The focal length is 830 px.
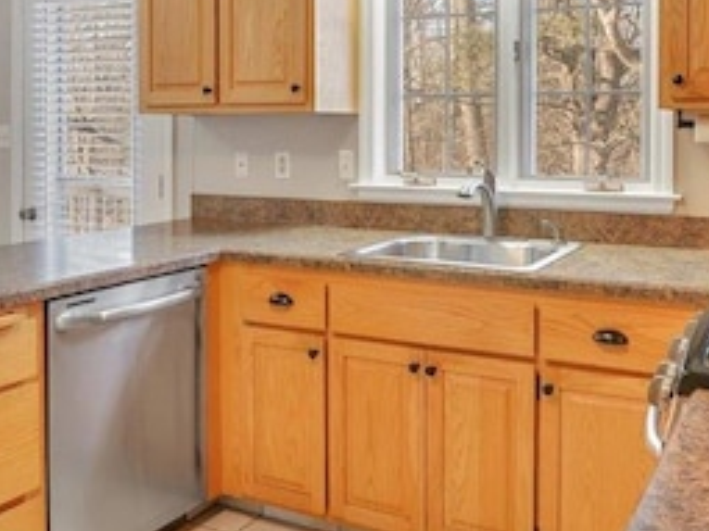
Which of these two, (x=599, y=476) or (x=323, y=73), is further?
(x=323, y=73)

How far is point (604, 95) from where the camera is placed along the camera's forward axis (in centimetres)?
272

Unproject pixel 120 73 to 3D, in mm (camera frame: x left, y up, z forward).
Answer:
(1058, 888, 3804)

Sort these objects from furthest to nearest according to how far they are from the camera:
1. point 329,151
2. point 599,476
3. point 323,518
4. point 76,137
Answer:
point 76,137, point 329,151, point 323,518, point 599,476

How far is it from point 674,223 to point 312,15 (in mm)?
1373

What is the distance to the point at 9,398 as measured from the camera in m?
2.14

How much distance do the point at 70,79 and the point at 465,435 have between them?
2.68 meters

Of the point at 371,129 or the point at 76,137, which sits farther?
the point at 76,137

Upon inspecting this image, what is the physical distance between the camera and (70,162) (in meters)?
4.03

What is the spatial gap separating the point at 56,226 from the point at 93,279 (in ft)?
6.53

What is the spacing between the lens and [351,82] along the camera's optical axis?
303cm

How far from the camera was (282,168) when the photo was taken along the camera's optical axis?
10.8 feet

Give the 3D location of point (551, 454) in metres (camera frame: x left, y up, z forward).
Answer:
(-0.52, -0.48, 2.22)

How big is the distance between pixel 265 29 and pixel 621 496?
1864 millimetres

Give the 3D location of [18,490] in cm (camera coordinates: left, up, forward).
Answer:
(81, -53, 220)

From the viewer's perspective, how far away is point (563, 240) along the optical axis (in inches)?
106

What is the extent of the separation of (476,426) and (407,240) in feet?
2.50

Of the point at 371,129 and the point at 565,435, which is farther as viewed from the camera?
the point at 371,129

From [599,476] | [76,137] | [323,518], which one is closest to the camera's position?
[599,476]

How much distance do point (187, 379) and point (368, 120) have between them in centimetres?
112

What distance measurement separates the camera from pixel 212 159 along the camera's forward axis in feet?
11.4

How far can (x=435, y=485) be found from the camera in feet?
7.95

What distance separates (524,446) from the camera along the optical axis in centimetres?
226
